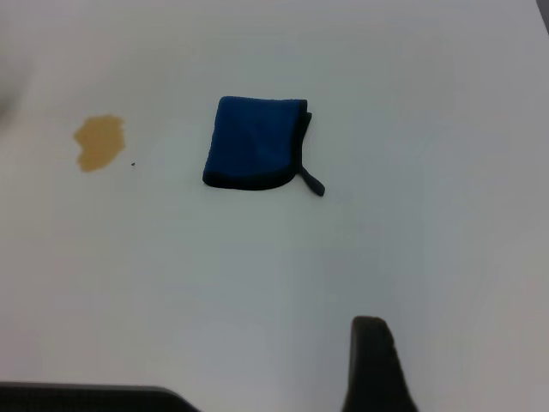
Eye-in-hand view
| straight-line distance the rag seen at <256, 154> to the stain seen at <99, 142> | 18 centimeters. |
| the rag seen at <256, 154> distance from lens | 58 centimeters. |
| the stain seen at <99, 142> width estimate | 5 centimeters. |
